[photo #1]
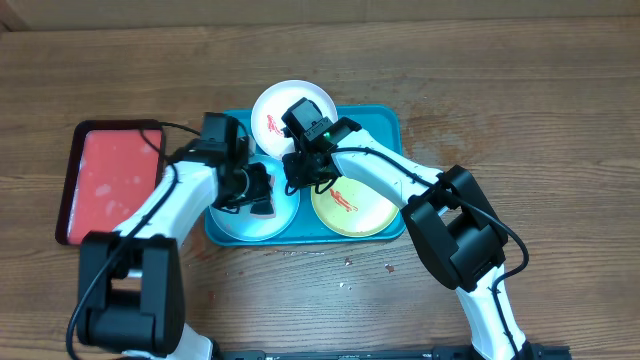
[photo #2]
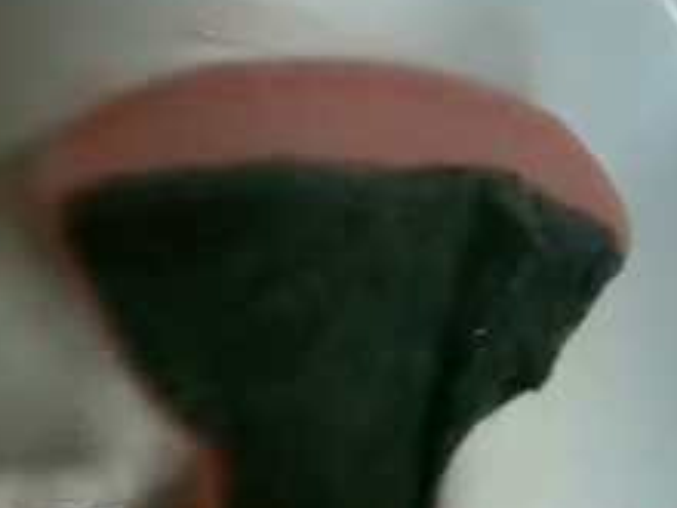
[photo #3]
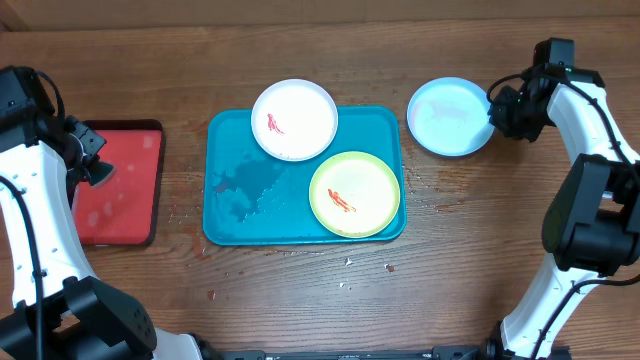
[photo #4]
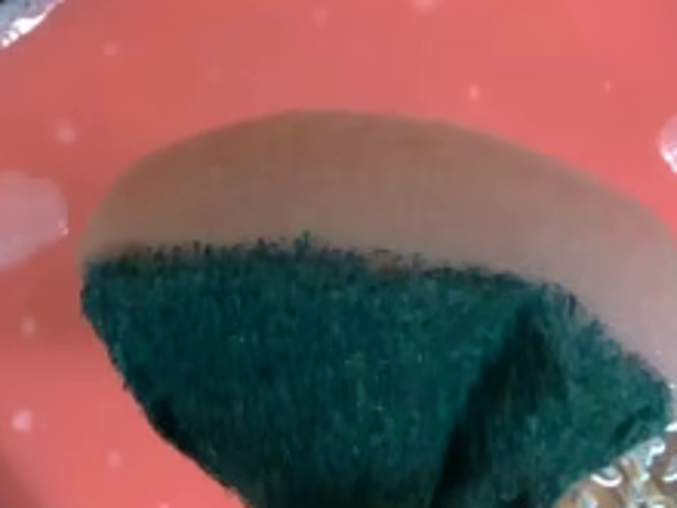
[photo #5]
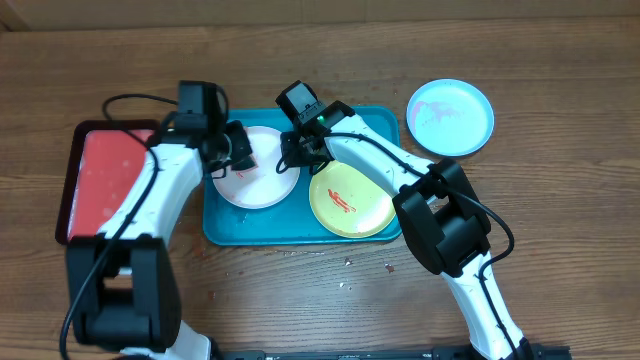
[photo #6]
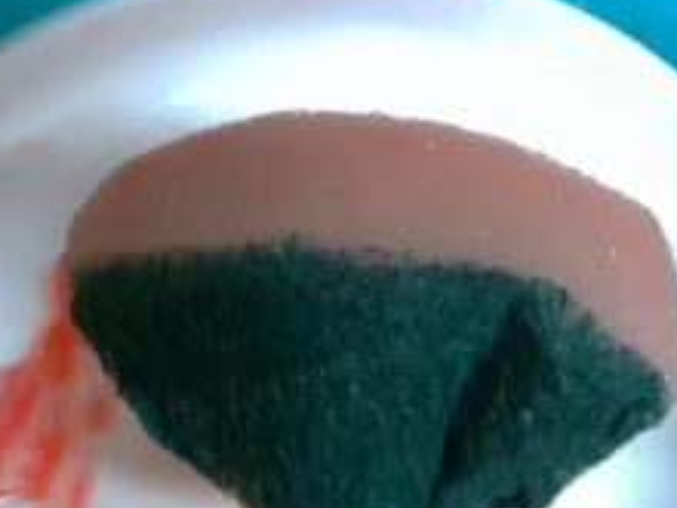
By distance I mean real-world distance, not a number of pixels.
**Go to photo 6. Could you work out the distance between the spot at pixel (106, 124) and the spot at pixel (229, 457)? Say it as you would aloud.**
nine centimetres

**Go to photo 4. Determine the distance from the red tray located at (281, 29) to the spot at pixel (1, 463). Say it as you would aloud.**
fourteen centimetres

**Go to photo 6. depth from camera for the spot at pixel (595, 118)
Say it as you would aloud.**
seventeen centimetres

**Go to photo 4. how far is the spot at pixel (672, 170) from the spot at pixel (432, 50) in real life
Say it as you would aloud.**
eight centimetres

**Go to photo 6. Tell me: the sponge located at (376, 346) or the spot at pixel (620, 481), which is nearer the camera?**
the sponge located at (376, 346)

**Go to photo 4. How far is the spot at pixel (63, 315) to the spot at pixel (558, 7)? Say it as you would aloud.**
sixteen centimetres

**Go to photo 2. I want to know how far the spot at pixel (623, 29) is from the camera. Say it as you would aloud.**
eleven centimetres

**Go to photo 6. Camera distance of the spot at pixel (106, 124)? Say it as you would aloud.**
sixteen centimetres

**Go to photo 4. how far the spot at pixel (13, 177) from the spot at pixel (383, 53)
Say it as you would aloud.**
ten centimetres

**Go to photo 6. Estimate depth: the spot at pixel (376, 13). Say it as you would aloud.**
sixteen centimetres

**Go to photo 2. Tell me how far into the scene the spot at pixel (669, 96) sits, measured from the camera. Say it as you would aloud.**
twelve centimetres

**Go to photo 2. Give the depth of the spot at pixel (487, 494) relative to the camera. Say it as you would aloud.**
thirteen centimetres

